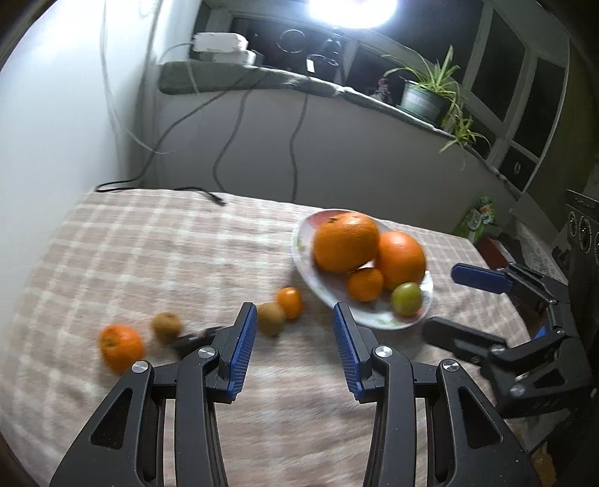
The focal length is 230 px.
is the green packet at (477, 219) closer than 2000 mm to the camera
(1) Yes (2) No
1
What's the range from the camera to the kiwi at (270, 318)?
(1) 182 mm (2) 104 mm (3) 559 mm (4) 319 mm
1
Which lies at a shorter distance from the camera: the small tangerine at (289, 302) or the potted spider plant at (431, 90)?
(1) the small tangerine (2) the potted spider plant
1
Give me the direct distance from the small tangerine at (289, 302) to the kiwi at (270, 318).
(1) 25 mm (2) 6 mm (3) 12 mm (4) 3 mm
1
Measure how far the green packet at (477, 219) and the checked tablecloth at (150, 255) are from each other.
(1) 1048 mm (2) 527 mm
1
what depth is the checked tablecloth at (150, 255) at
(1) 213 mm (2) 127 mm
1
